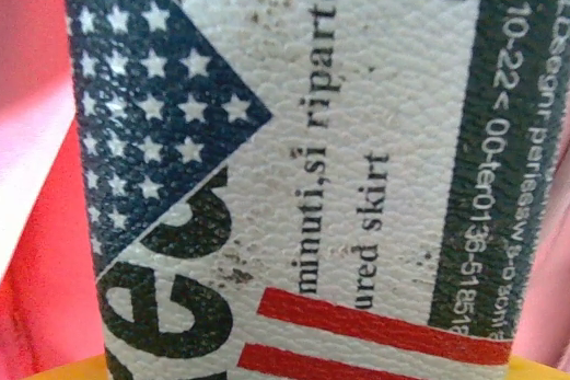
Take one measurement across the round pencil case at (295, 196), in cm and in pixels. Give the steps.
Physical size ≈ 5.7 cm
Opposite edges: (86, 196), (546, 196)
Size in the image = 546 − 86 = 460 px
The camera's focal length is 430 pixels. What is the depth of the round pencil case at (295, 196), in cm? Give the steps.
Distance = focal length × physical size / size in the image = 430 × 5.7 / 460 = 5.3 cm
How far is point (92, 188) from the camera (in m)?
0.05
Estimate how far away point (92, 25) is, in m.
0.05
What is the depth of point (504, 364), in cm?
6.1
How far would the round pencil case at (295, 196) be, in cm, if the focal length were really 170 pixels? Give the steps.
Distance = focal length × physical size / size in the image = 170 × 5.7 / 460 = 2.1 cm
